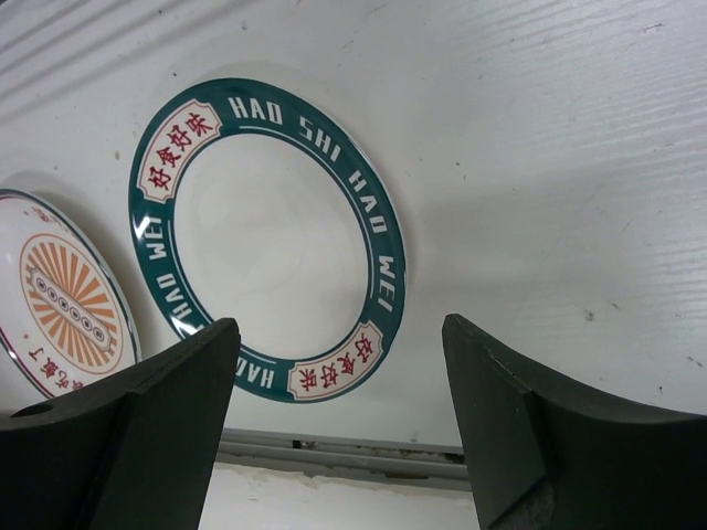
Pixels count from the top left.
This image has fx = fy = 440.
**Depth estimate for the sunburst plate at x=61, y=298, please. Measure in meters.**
That's 0.36 m.

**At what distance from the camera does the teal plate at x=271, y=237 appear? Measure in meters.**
That's 0.24 m.

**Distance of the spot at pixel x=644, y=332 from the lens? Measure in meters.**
It's 0.18 m away.

